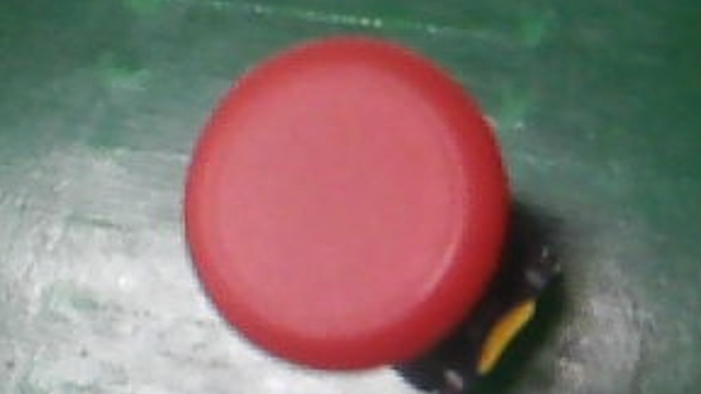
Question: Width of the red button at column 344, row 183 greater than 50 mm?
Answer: Nope.

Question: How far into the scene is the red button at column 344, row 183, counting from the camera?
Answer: 5.5 in.

